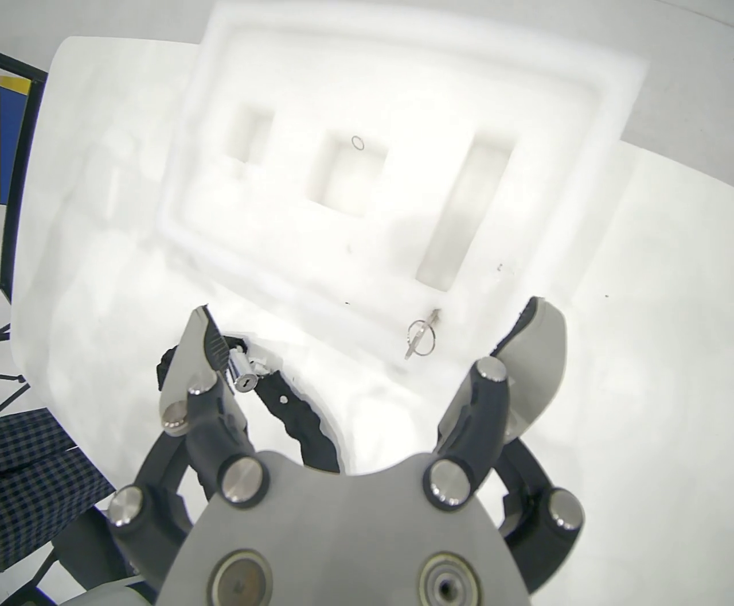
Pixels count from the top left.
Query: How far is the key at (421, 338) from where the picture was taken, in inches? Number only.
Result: 7.1
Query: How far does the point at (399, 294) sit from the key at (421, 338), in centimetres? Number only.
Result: 3.3
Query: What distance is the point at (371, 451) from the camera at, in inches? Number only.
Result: 9.2
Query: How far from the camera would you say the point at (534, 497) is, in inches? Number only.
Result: 2.8
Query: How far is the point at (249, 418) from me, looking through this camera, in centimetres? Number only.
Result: 27.7
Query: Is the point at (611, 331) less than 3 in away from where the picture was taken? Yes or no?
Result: No.
